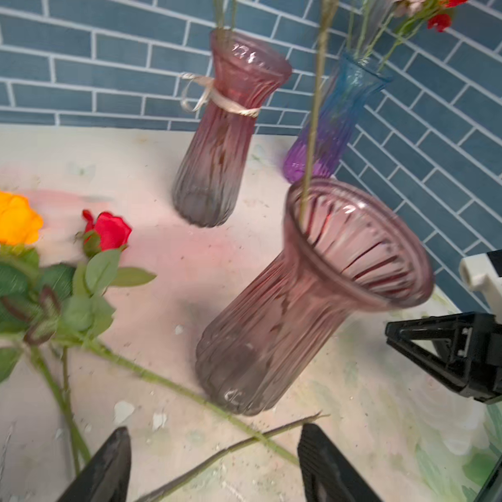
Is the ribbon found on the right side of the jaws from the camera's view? Yes
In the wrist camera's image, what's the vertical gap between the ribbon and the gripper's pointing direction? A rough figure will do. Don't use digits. Up by one hundred six millimetres
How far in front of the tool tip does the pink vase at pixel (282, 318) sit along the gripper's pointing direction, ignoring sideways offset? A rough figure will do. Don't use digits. One hundred six millimetres
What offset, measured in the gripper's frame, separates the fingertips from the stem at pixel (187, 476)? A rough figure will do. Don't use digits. Left by twenty-three millimetres / down by one hundred eighty-three millimetres / forward by ninety-three millimetres
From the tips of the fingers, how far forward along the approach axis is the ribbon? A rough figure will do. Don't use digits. Three hundred seventeen millimetres
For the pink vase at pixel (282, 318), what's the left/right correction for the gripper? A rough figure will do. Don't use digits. Right by fifty-one millimetres
